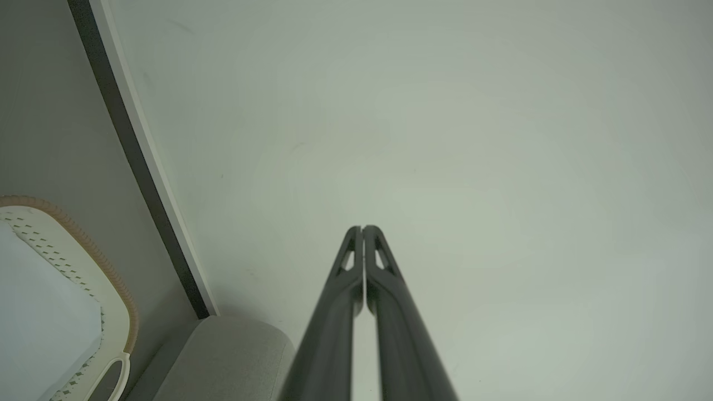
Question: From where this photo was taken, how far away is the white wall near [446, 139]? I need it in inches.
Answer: Its depth is about 21.5 in.

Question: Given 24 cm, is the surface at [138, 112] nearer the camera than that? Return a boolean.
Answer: false

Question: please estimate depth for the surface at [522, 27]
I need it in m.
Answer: The surface at [522, 27] sits about 0.447 m away.

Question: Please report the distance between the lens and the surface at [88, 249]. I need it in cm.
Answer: 35.1 cm from the camera.

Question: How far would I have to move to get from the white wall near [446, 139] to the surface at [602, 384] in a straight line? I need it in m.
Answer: That's roughly 1.136 m.

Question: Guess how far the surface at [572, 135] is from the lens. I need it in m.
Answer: Estimated at 0.531 m.

